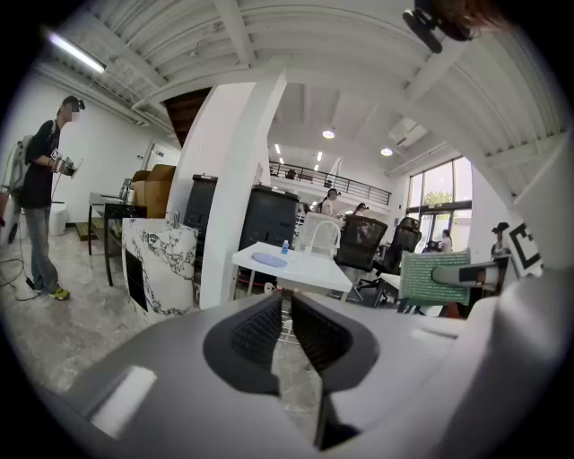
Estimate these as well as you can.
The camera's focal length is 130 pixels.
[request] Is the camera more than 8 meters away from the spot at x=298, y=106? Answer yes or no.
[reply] no
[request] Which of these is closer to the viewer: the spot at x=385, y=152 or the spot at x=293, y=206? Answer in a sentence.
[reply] Between the spot at x=385, y=152 and the spot at x=293, y=206, the one closer to the camera is the spot at x=293, y=206.
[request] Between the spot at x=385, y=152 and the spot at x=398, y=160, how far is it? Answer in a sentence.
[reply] A string stretched from the spot at x=398, y=160 to the spot at x=385, y=152 would measure 0.94 meters.
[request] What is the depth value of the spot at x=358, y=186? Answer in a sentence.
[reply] By my estimate, the spot at x=358, y=186 is 6.20 meters from the camera.
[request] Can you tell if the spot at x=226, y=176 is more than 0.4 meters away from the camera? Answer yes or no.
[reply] yes
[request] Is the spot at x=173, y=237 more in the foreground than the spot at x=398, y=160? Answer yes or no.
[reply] yes
